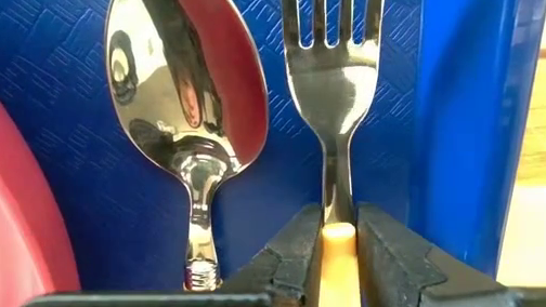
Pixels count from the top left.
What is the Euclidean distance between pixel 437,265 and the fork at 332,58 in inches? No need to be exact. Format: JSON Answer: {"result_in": 2}
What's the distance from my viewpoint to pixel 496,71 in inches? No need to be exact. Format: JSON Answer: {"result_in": 3}
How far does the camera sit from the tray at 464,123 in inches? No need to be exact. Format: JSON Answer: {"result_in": 4}
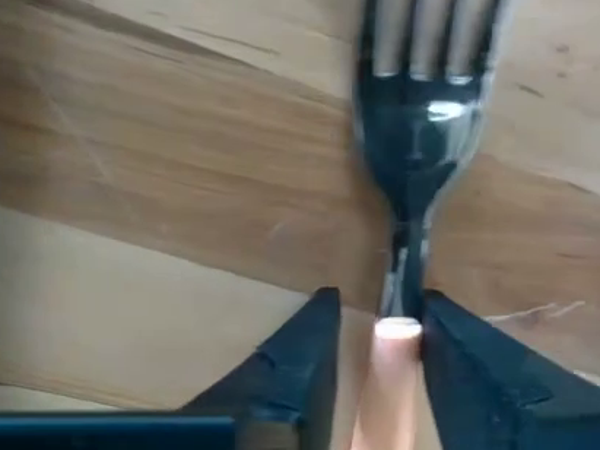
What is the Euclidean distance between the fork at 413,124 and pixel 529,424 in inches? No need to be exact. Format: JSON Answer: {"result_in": 2}
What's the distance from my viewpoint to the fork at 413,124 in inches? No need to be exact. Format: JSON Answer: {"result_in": 3}
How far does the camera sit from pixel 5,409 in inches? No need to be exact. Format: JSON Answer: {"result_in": 5}
